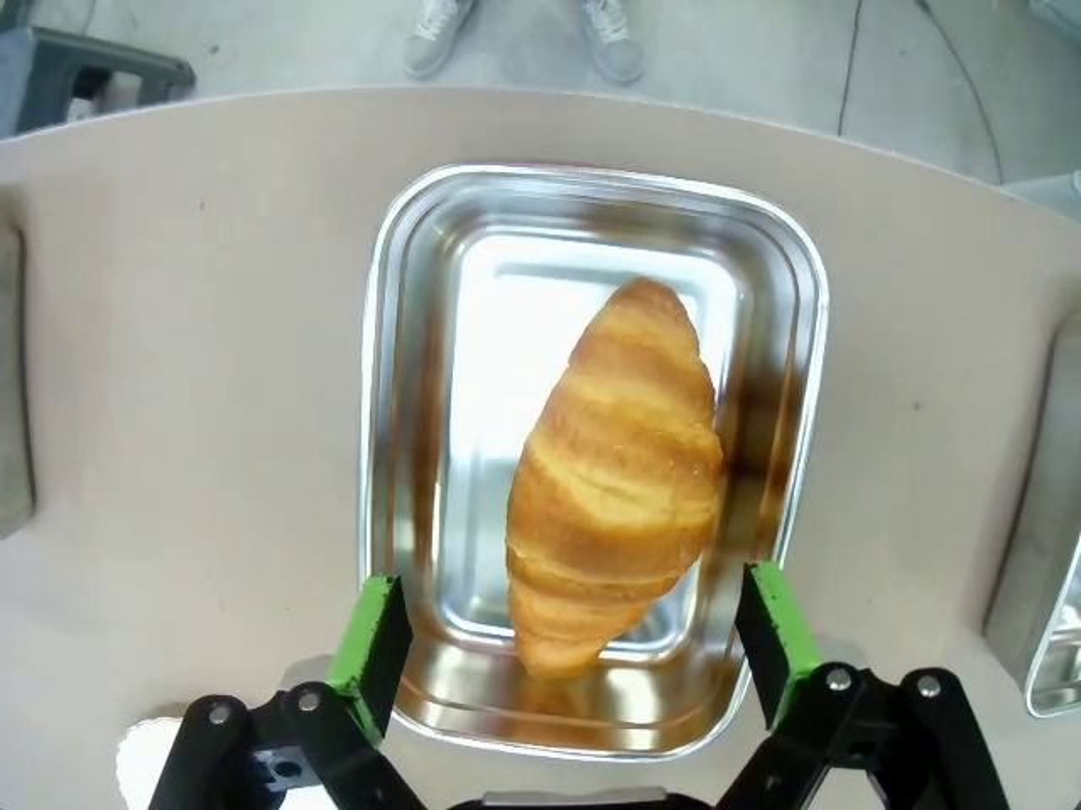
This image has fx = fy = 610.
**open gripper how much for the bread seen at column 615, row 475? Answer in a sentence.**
I'd say 2.6 inches.

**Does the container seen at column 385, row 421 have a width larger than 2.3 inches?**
Yes

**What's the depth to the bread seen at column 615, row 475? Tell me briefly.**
About 6.9 inches.

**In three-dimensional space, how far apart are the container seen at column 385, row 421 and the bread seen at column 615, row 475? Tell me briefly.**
Roughly 2.7 inches in a straight line.

